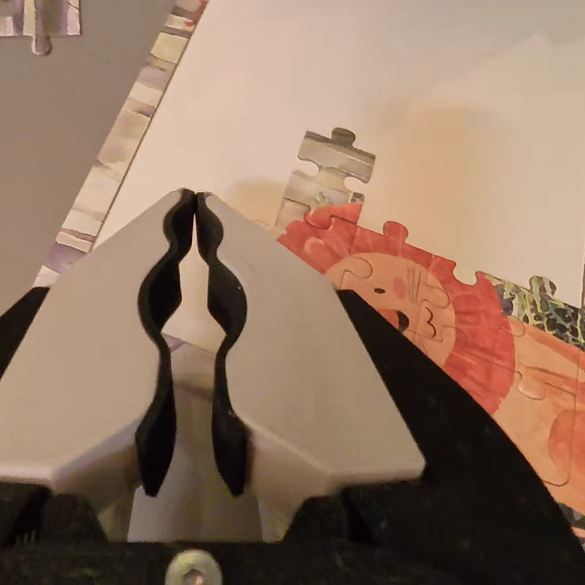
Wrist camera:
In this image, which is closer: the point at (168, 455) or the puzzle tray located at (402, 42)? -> the point at (168, 455)
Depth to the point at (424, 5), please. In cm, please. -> approx. 24.4 cm
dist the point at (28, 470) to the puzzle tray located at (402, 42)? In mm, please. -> approx. 239 mm
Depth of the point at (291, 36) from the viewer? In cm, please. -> approx. 21.9 cm
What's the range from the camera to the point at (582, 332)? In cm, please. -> approx. 21.9 cm
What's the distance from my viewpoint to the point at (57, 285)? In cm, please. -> approx. 9.0 cm
